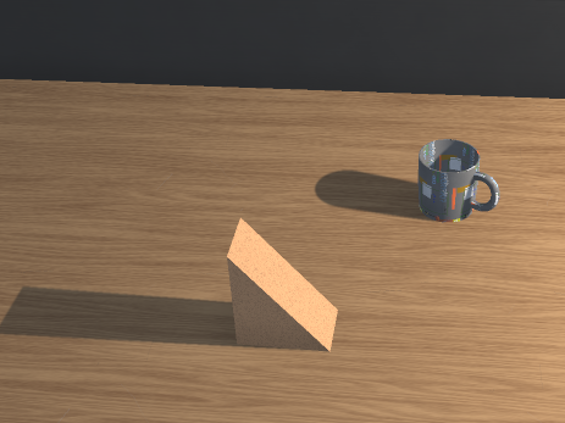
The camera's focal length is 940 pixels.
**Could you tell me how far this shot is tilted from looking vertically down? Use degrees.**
53

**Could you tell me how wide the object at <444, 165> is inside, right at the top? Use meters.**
0.068

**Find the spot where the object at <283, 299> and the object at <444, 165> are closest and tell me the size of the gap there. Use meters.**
0.187

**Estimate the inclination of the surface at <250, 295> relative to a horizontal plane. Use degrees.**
90

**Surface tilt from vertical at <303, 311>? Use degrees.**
39

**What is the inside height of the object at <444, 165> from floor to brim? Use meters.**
0.071

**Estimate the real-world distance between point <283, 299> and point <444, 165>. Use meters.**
0.313

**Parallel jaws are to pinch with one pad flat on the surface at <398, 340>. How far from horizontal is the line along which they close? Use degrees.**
90

